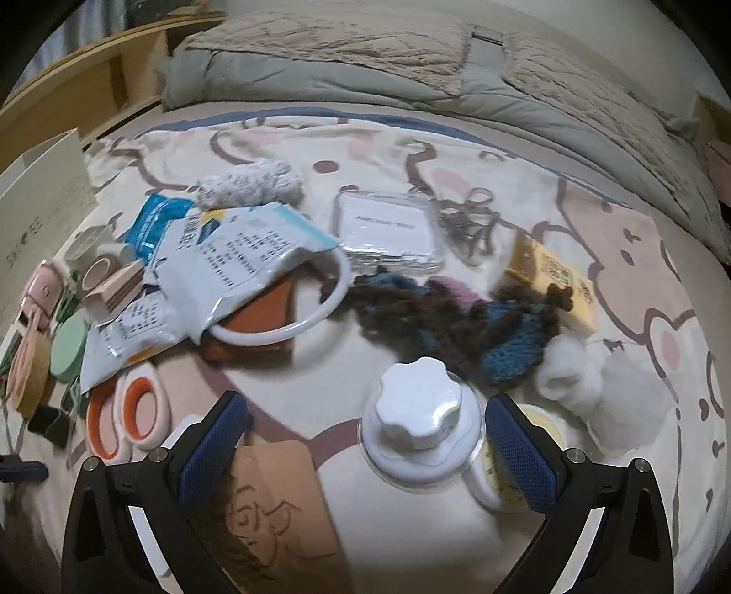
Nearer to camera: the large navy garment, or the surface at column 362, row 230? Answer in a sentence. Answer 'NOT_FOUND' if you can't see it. NOT_FOUND
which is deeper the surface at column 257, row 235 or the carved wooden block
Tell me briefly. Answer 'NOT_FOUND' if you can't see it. Farther: the surface at column 257, row 235
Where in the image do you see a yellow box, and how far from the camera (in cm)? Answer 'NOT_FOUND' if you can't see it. column 553, row 274, 12.2cm
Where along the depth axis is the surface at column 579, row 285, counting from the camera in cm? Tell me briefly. Somewhere near 11.9cm.
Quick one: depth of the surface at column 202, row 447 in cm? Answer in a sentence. The surface at column 202, row 447 sits about 6.9cm away.
